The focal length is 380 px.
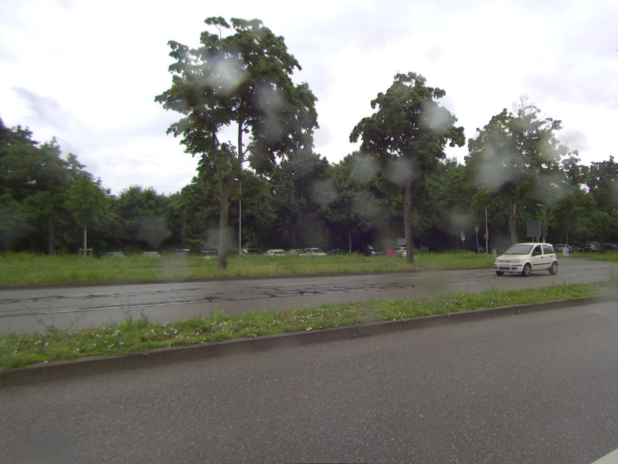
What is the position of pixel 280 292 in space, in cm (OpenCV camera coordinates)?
(-80, 168, 1102)

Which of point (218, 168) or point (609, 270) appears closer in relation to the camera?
point (609, 270)

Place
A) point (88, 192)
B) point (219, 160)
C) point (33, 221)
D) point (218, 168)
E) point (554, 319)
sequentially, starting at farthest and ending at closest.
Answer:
point (33, 221) → point (88, 192) → point (218, 168) → point (219, 160) → point (554, 319)

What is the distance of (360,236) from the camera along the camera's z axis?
2254 inches

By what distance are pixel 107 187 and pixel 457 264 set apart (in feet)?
102

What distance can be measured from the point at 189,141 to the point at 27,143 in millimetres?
20306

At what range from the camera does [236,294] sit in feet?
34.8

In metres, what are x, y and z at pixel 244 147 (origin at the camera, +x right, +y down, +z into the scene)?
(-3.17, -3.98, 19.06)

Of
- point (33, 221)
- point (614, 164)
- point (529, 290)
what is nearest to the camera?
point (529, 290)

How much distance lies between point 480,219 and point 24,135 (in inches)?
2422

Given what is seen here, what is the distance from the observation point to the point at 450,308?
22.5 ft

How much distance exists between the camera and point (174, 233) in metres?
40.2

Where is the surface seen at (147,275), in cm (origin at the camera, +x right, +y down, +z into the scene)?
(-652, 171, 1588)

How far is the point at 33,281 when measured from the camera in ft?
46.2

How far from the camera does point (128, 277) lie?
50.6ft

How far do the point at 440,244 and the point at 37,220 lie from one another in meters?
53.2

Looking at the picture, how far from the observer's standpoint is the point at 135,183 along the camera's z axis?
41722mm

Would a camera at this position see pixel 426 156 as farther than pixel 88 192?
No

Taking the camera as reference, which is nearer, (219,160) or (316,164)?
(219,160)

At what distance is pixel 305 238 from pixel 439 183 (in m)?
23.2

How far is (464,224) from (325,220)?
96.1 feet

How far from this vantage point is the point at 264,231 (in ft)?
154

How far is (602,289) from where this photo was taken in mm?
9423
